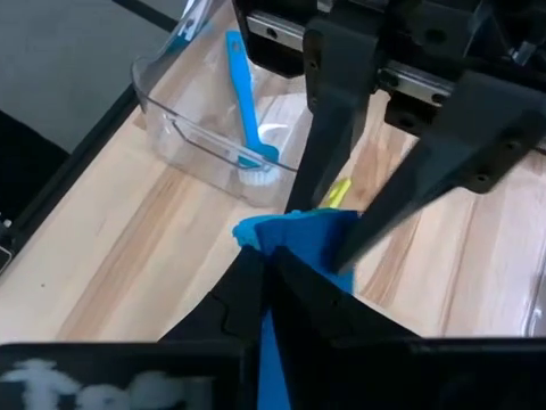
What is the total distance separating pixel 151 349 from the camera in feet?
0.110

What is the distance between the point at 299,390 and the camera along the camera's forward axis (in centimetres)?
7.8

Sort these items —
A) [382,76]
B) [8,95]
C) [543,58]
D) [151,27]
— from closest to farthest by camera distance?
[543,58] < [382,76] < [8,95] < [151,27]

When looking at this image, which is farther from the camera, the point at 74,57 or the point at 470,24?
the point at 74,57

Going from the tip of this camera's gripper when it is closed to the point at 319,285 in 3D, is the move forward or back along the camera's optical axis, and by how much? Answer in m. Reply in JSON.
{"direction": "back", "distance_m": 0.029}

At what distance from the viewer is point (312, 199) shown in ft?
0.467

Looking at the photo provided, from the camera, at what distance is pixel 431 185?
13.0 centimetres

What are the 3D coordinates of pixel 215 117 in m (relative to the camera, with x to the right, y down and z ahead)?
(-0.062, -0.092, 0.391)

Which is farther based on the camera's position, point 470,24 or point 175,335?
point 470,24

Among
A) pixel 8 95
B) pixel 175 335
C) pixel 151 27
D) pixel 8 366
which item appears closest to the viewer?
pixel 8 366

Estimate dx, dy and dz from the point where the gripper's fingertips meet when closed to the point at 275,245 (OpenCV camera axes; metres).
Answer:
(0.001, -0.006, 0.002)

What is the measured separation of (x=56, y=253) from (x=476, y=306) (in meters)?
0.400

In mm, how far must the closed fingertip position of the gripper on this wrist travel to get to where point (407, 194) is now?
55

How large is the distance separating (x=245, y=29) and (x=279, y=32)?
2.1 cm

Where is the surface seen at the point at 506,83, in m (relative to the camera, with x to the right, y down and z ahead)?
(0.072, -0.038, 0.122)

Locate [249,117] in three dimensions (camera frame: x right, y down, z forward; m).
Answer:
(-0.025, -0.092, 0.391)

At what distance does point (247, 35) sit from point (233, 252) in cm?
20.9

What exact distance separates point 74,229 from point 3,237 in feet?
0.181

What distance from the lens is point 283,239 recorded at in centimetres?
11.6

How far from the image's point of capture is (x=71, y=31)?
4.332ft

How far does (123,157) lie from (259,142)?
0.137 meters

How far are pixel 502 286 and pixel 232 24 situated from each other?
1.367 feet

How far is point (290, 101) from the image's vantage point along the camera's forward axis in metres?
0.425

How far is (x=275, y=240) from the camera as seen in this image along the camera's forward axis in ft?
0.369

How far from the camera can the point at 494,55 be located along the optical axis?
5.16 inches

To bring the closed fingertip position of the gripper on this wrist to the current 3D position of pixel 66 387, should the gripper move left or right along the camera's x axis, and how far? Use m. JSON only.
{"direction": "left", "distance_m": 0.019}
